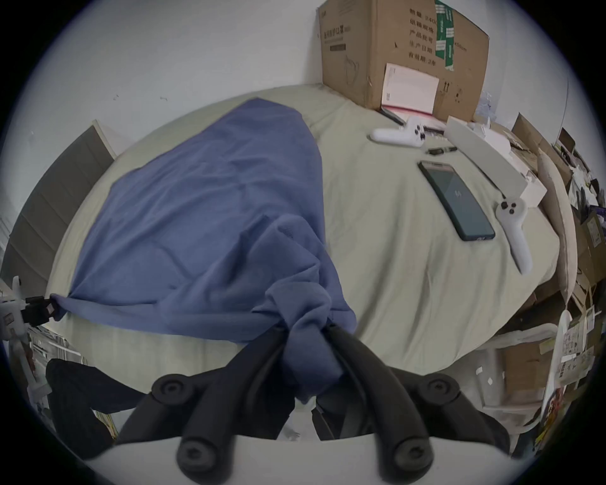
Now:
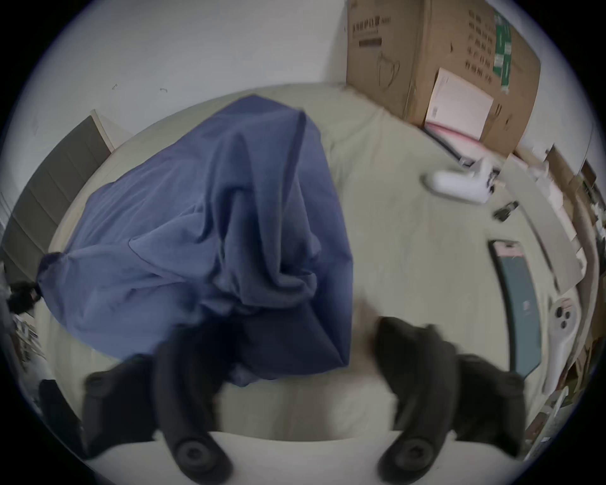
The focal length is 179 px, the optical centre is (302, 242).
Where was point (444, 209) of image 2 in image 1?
[380, 145]
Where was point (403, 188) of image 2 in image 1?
[353, 138]
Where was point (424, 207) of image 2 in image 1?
[366, 145]
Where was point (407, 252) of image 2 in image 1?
[354, 159]
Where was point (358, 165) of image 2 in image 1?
[327, 131]
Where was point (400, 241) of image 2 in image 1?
[350, 156]
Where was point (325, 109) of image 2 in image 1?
[307, 104]
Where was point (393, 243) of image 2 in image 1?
[346, 157]
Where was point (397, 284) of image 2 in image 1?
[349, 169]
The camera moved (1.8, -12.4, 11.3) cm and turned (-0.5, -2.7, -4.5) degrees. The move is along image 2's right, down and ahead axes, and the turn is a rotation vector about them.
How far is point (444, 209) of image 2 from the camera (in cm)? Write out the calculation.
Match in image 1: (380, 145)
Lens distortion: too large to triangulate
Depth ~ 13.9 cm
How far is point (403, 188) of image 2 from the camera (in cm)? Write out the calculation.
Match in image 1: (353, 138)
Lens distortion: too large to triangulate
Depth ~ 15.4 cm
